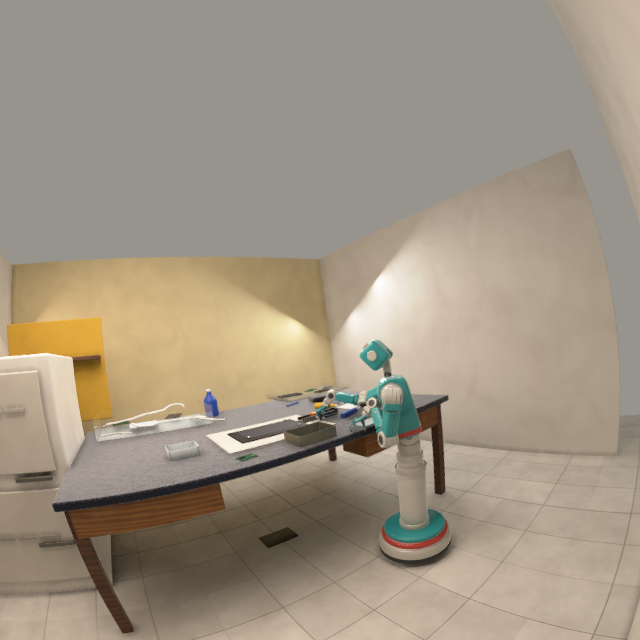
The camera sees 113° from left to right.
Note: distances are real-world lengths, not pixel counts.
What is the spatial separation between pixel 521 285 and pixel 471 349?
2.486 ft

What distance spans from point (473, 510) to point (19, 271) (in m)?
4.569

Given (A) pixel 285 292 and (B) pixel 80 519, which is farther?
(A) pixel 285 292

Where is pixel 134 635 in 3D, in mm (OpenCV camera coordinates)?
(-823, 1400, 768)

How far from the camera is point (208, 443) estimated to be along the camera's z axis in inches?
64.38

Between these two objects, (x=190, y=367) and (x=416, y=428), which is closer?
(x=416, y=428)

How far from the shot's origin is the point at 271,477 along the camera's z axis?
280.2cm

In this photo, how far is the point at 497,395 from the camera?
252.3 centimetres

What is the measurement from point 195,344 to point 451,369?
2.729m

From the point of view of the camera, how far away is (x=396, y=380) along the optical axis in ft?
4.777

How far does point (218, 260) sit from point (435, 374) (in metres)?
2.780

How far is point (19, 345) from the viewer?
1.833 meters

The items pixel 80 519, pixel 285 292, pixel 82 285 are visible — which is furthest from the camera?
pixel 285 292

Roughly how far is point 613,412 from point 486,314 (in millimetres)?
1404

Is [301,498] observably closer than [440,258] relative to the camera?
Yes

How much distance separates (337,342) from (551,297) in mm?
2833

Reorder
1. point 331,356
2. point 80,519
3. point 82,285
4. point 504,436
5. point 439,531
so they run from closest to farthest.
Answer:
point 80,519, point 439,531, point 504,436, point 82,285, point 331,356

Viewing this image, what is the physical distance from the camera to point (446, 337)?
2964mm

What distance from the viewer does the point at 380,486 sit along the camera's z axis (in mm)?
2330

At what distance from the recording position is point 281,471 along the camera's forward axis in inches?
115.72

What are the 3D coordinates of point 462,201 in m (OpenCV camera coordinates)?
(1.319, -1.097, 2.666)

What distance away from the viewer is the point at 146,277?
3.221 meters

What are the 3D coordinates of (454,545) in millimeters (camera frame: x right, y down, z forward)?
(734, 1231, 1364)
